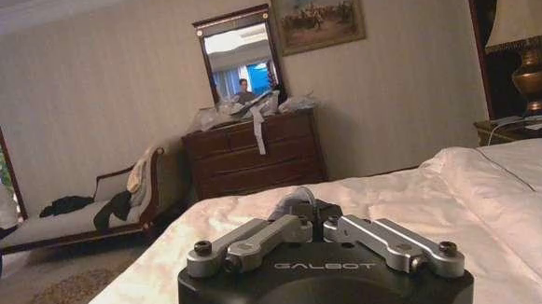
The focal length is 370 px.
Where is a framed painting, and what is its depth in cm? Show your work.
Pixel: (318, 14)
Edges: (275, 23), (359, 5)
Span in the image = sqrt((359 - 275)^2 + (23 - 5)^2) = 86 px
True span ≈ 81.1 cm
Distance from the camera = focal length * true span / span in the image = 370 * 81.1 / 86 = 348.9 cm
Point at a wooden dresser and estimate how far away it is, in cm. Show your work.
Pixel: (229, 166)
Edges: (191, 168), (319, 144)
Span in the image = sqrt((319 - 191)^2 + (168 - 144)^2) = 130 px
True span ≈ 114.5 cm
Distance from the camera = focal length * true span / span in the image = 370 * 114.5 / 130 = 325.9 cm
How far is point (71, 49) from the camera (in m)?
3.754
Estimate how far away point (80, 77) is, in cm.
377.8
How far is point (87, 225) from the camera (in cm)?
310.6
